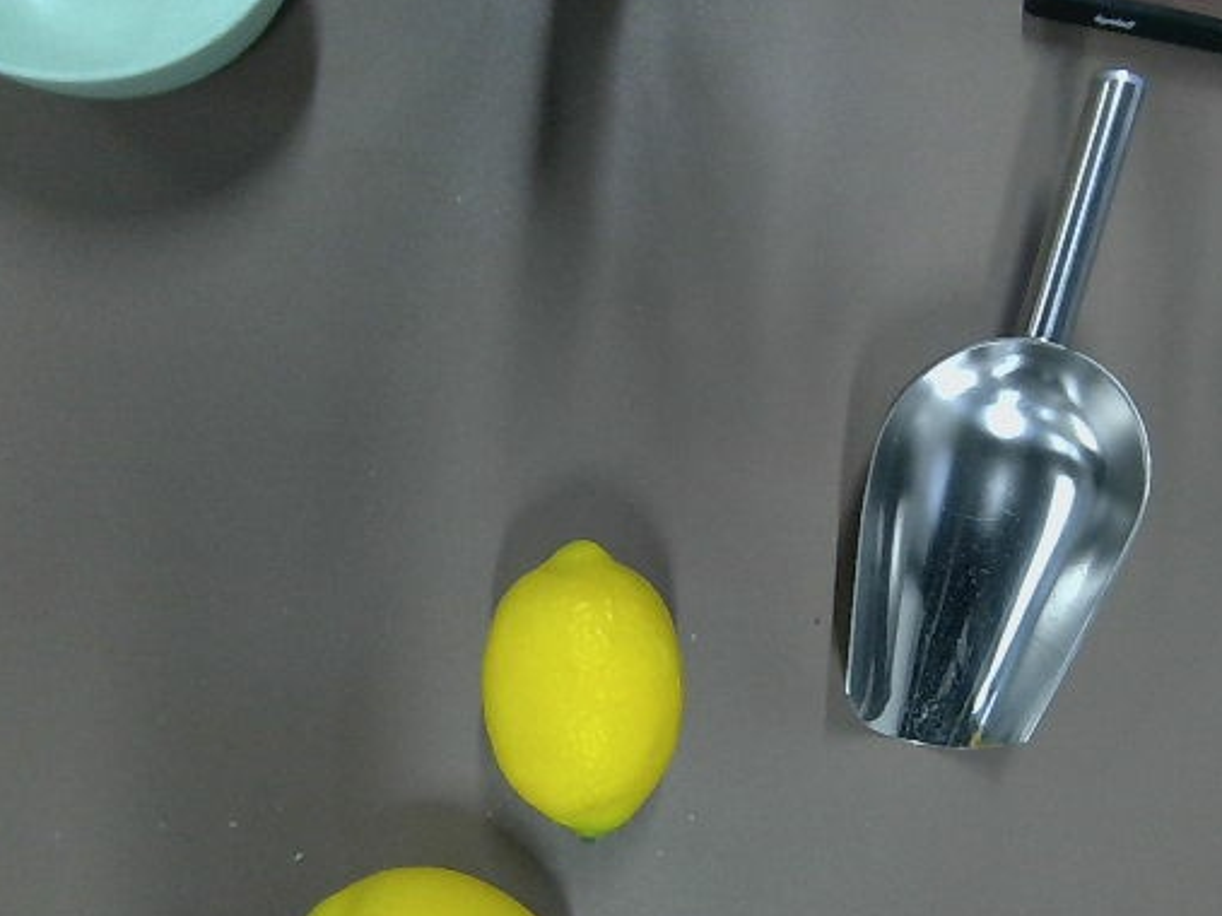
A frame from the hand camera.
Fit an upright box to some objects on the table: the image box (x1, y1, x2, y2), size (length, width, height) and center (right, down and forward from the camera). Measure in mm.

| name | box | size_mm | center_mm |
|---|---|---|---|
| metal scoop | [846, 70, 1150, 747] | [229, 92, 55] | [142, -11, 381] |

